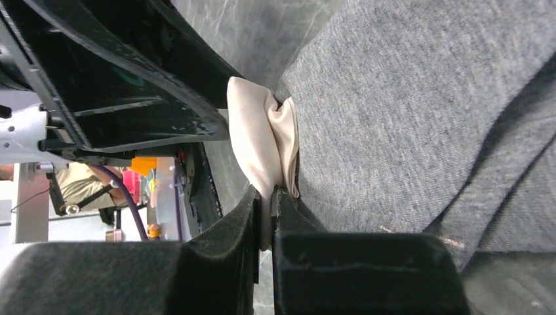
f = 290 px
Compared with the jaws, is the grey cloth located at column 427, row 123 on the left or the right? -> Hmm, right.
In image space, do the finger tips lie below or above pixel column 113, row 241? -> The finger tips appear above pixel column 113, row 241 in the image.
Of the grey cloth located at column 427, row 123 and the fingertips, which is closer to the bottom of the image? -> The fingertips are nearer the bottom of the image than the grey cloth located at column 427, row 123.
